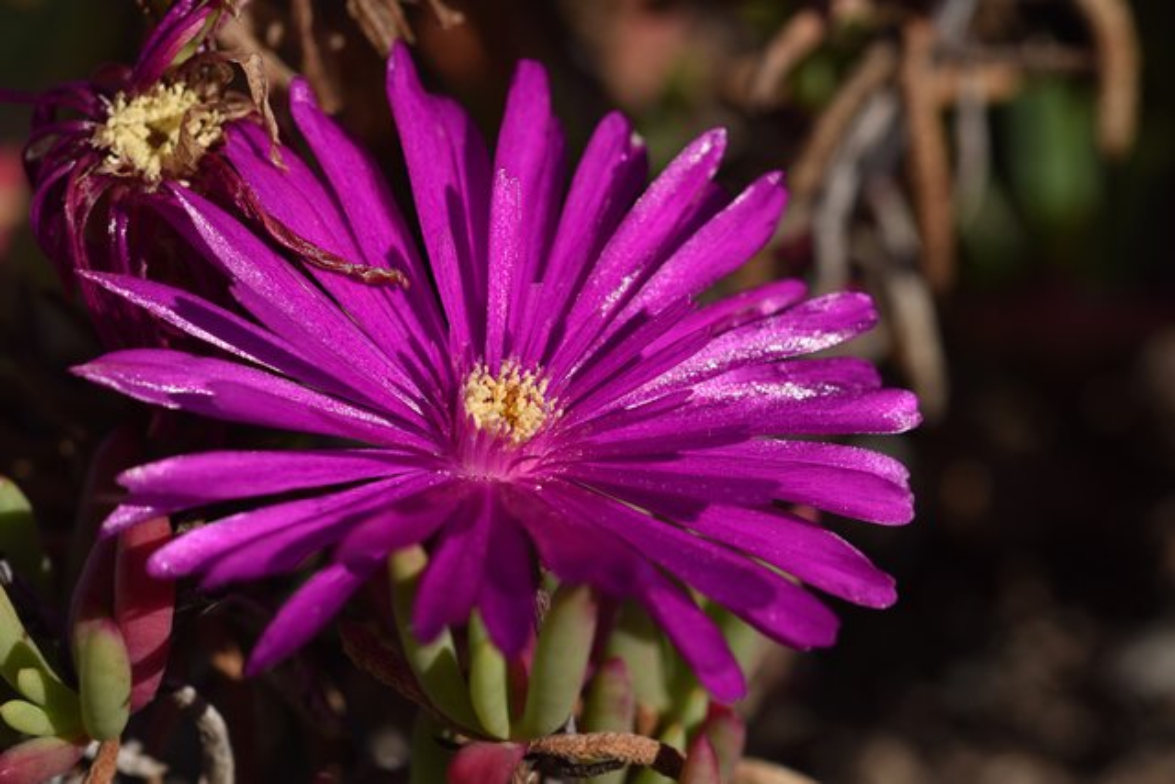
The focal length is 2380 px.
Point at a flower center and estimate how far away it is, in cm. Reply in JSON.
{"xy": [156, 133], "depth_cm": 14.4}
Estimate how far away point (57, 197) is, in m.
0.144
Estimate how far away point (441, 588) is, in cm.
12.3
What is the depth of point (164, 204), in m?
0.140
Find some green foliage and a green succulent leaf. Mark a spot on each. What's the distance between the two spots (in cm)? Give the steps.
Green foliage: at (559, 661), depth ~ 12.8 cm
Green succulent leaf: at (434, 652), depth ~ 13.0 cm
Gap in the image plane ~ 0.7 cm
Depth gap = 13.0 - 12.8 = 0.2 cm
Straight-line distance = sqrt(gap in the image plane**2 + depth gap**2) = sqrt(0.7**2 + 0.2**2) = 0.7 cm
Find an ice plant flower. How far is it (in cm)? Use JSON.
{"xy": [518, 386], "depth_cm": 15.0}
